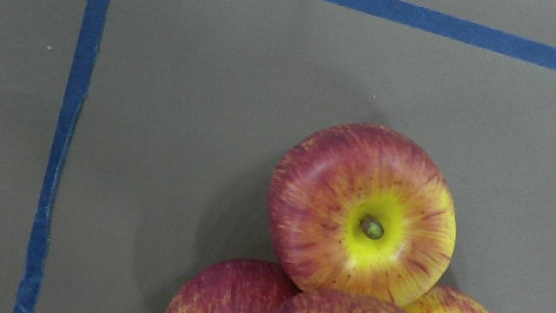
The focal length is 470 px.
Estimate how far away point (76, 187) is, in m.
0.212
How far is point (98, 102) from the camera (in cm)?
20.9
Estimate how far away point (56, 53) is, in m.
0.206
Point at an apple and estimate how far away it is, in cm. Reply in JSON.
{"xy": [360, 205], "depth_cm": 15.3}
